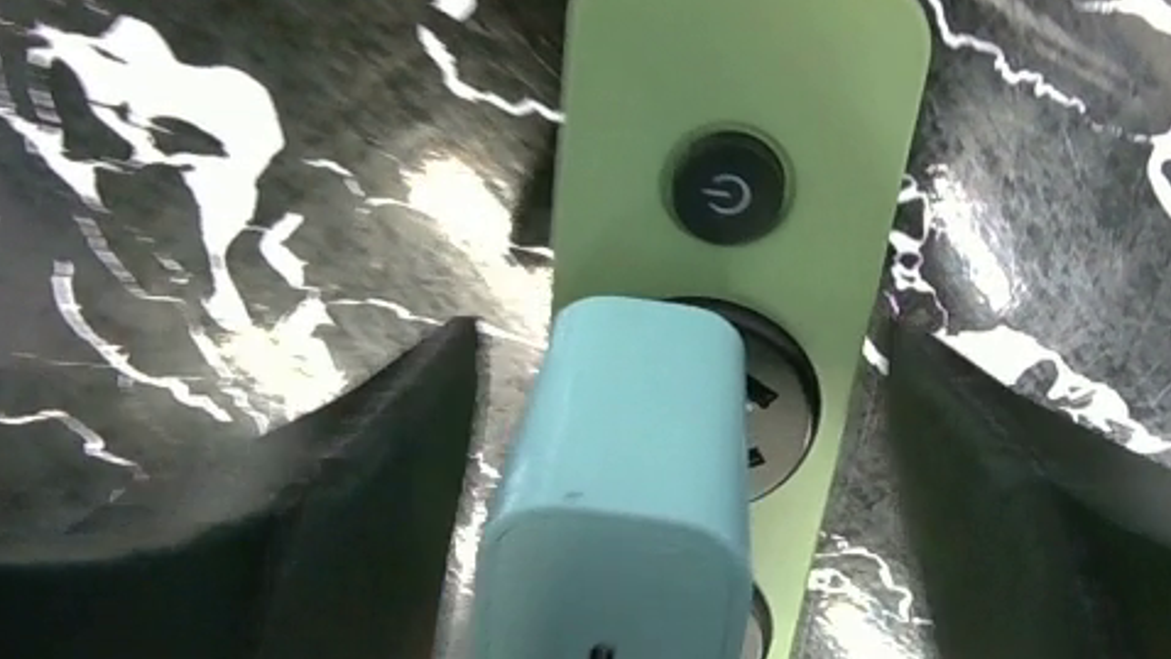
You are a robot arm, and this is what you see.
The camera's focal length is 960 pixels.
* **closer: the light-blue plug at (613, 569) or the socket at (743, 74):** light-blue plug
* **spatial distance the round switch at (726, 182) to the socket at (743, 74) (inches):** 0.6
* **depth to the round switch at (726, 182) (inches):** 4.9
